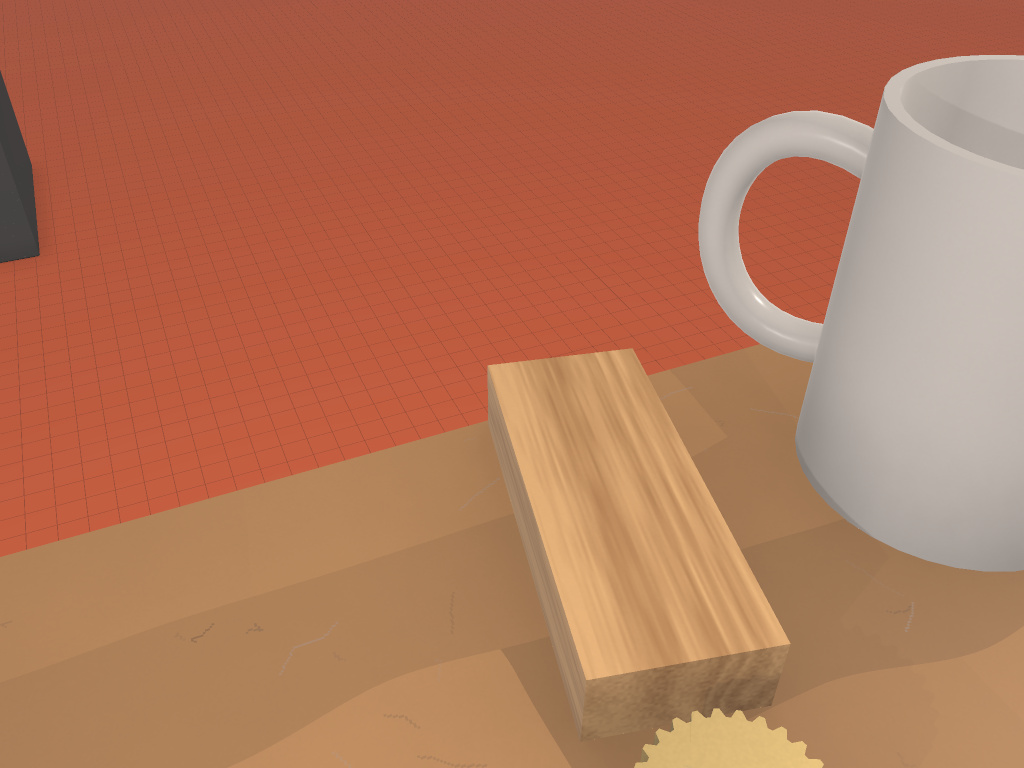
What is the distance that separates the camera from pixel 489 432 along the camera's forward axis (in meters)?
0.235

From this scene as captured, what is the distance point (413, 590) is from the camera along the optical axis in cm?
19.5

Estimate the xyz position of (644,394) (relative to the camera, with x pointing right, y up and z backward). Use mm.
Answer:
(31, -2, -218)

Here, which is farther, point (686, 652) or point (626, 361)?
point (626, 361)

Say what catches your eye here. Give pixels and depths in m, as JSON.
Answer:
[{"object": "mug", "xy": [906, 309], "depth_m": 0.179}]

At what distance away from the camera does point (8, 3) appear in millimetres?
3662

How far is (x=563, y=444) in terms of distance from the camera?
0.668 feet

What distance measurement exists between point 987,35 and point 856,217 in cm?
387.4

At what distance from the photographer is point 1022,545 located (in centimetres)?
19.5

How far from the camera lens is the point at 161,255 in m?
2.102

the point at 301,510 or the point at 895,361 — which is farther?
the point at 301,510

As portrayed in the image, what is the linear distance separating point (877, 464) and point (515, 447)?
0.078 metres

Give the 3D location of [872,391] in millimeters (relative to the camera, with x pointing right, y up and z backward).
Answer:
(75, -2, -193)

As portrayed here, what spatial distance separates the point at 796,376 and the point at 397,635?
134mm

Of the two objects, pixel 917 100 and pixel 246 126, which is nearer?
pixel 917 100

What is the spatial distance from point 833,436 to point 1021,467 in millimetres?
39

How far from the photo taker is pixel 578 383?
221mm

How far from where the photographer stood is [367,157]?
8.309 feet
